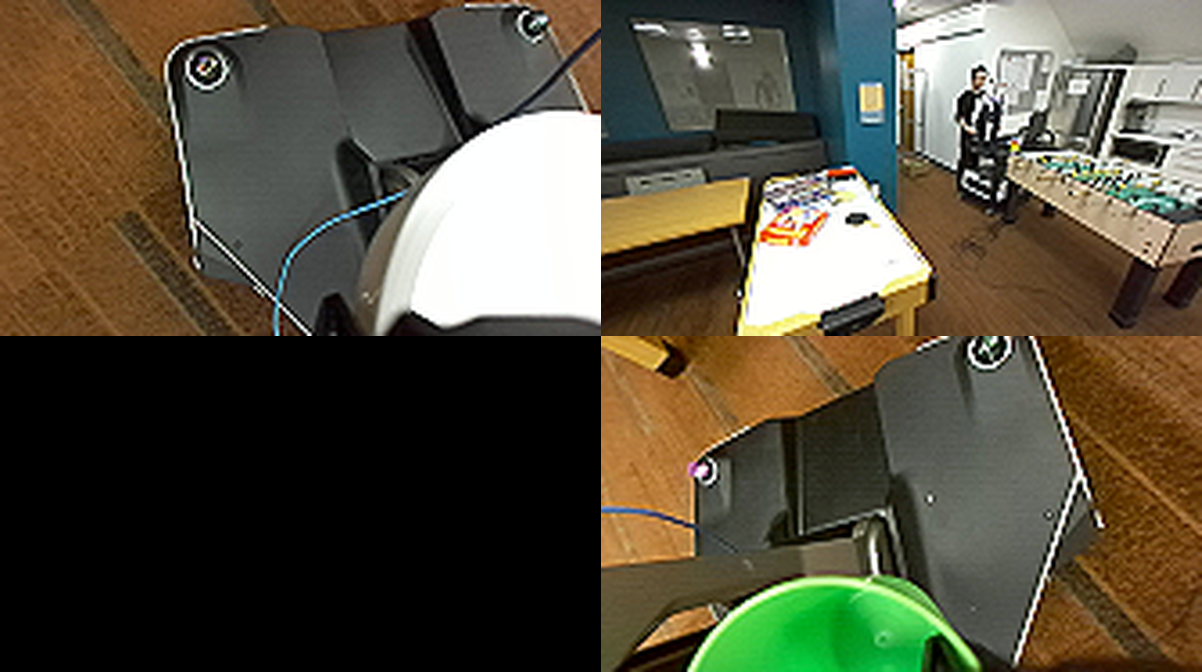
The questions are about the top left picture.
[request] What's the distance to pixel (341, 84) from the camera position in cm? Digits only.
[reply] 48.5
[request] How far is the white bowl located at (502, 223) from where the picture was taken in cm? Digits only.
[reply] 12.8
[request] I'd like the distance from the camera to pixel (570, 80). I need it in cm. Digits only.
[reply] 52.9
[request] quick q: pixel (19, 198) under 40 cm from the cam?
[reply] no
[request] is pixel (402, 76) nearer to camera compared to pixel (330, 19)
[reply] yes
